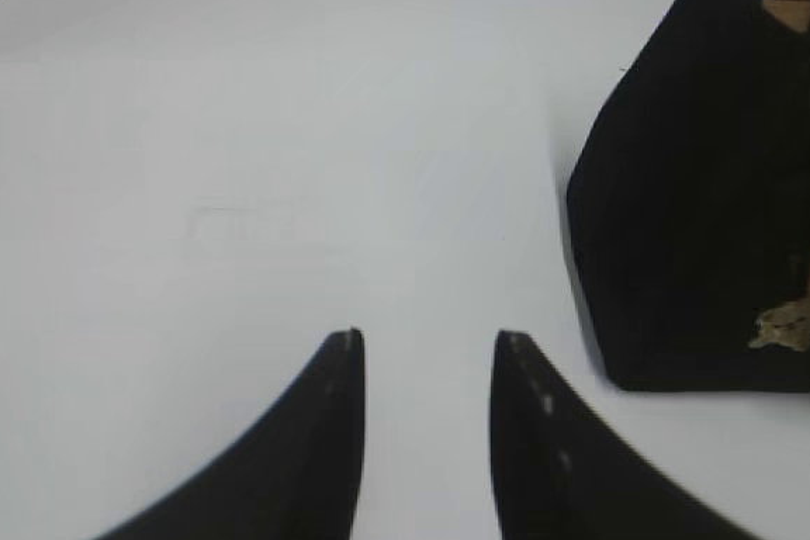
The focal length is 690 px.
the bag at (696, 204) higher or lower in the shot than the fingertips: higher
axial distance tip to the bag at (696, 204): 20.7 cm
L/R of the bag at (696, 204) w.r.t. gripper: right
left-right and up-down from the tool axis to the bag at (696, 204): 13.0 cm right, 5.0 cm down
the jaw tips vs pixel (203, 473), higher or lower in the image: higher
